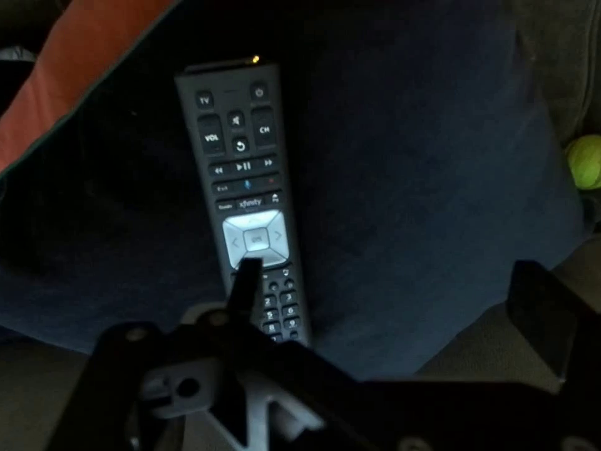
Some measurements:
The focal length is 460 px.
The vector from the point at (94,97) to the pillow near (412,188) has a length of 19 centimetres.
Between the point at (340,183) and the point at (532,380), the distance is 34 centimetres.
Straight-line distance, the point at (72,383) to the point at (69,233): 43 centimetres.
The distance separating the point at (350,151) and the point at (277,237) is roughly 6 centimetres.
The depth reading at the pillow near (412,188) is 28 centimetres.
